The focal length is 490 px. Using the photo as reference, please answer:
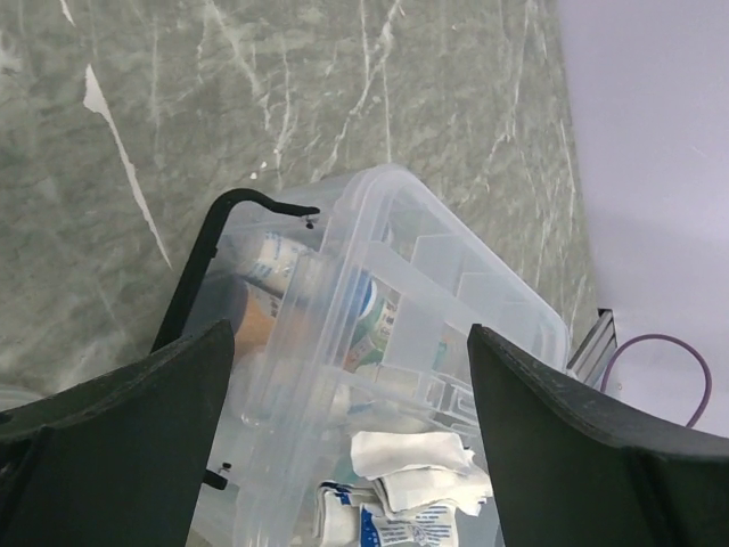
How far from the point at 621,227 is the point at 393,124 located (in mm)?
490

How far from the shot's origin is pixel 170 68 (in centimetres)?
25.7

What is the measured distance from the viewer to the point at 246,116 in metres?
0.290

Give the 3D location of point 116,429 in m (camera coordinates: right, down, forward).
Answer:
(-0.042, 0.026, 0.083)

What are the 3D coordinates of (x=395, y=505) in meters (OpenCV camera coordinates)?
(0.013, 0.095, 0.200)

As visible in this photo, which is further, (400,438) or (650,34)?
(650,34)

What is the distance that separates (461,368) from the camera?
242 millimetres

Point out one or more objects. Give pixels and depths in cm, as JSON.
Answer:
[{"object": "medicine kit", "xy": [423, 285], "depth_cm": 20.9}, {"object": "packets", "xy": [406, 473], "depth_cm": 21.1}]

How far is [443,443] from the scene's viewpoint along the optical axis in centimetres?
23.4

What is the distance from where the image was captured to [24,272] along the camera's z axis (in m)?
0.210

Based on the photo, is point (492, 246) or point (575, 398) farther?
point (492, 246)

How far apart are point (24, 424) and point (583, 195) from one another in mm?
776

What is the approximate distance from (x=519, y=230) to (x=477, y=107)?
14.8cm

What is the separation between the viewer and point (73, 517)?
0.234 feet

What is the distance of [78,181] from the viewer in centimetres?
22.6

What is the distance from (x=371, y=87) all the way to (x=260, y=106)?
107 mm

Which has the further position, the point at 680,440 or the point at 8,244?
the point at 8,244

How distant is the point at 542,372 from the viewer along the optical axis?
10.5 cm
